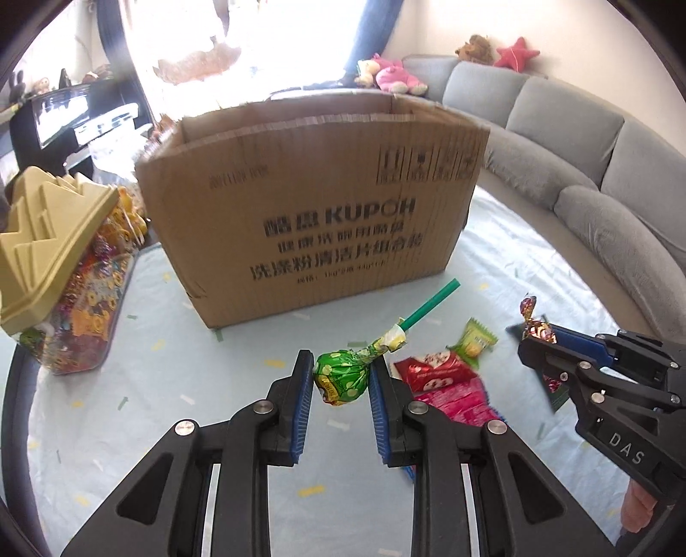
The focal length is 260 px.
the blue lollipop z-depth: not in this picture
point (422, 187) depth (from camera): 16 cm
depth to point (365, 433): 15 cm
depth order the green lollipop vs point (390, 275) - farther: point (390, 275)
